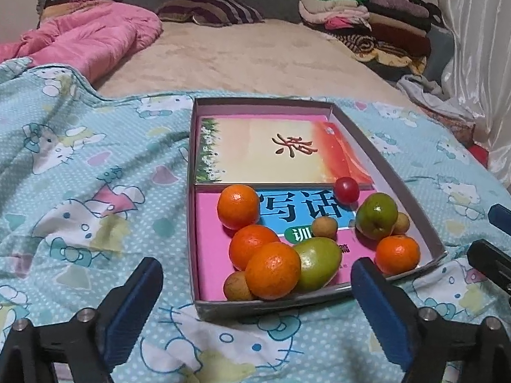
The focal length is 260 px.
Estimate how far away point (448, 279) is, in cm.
19.4
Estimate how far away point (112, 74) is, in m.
0.528
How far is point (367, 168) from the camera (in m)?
0.318
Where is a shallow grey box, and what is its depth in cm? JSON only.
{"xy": [386, 176], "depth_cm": 29.3}
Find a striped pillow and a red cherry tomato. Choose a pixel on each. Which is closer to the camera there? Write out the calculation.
Striped pillow: at (211, 8), depth ~ 114.0 cm
Red cherry tomato: at (346, 189), depth ~ 26.0 cm
Depths: 26.0 < 114.0
Answer: red cherry tomato
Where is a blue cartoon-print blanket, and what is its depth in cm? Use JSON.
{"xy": [50, 189], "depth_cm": 22.5}
